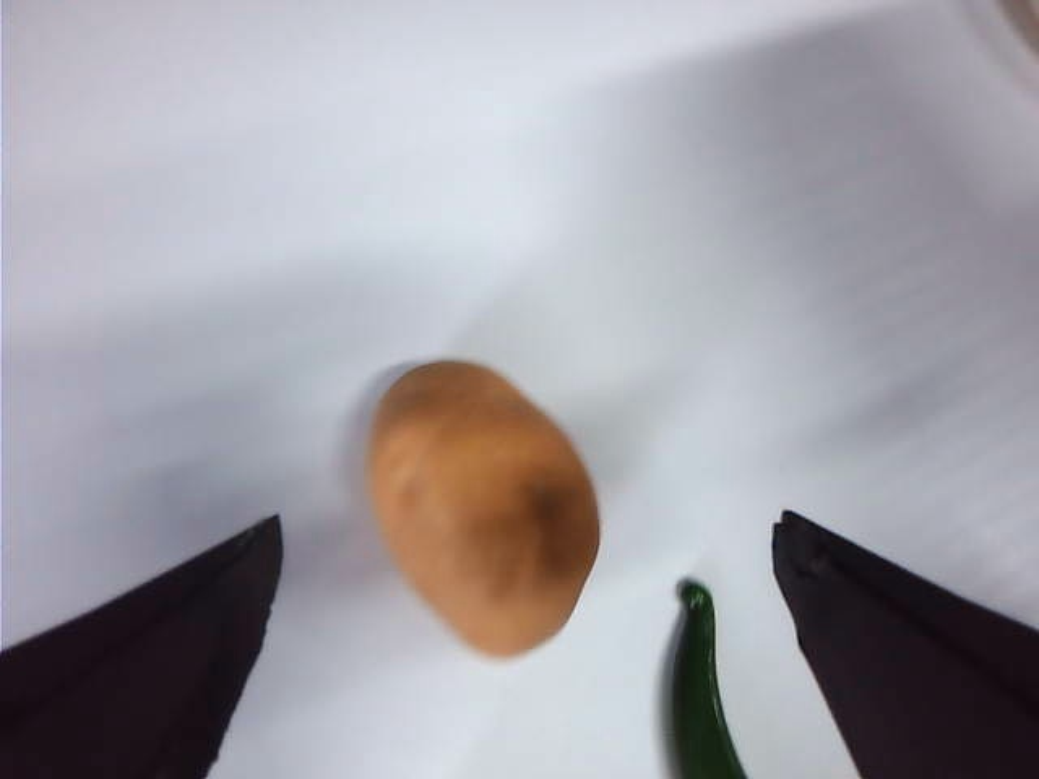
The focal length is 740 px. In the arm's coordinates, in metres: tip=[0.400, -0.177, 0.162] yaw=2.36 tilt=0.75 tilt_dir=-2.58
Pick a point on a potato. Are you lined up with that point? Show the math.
Potato: at (484, 505)
Where the gripper would land if lowered straight down: (477, 585)
Gap right in the image ≈ 0.001 m
Gap up in the image ≈ 0.021 m
Image right, in the arm's axes = (cos(yaw), sin(yaw)) = (cos(2.36), sin(2.36)) = (-0.710, 0.704)
Image up, in the arm's axes = (-sin(yaw), cos(yaw)) = (-0.704, -0.710)
Move = gap right × image right + gap up × image up = 0.001 × (-0.710, 0.704) + 0.021 × (-0.704, -0.710) = (-0.015, -0.014) m
Target = tip + move = (0.400, -0.177) + (-0.015, -0.014) = (0.385, -0.191) m
Distance to move = √((-0.015)² + (-0.014)²) = 0.021 m
Lined up (within 0.02 m)? 0.021 ≥ 0.02, so no
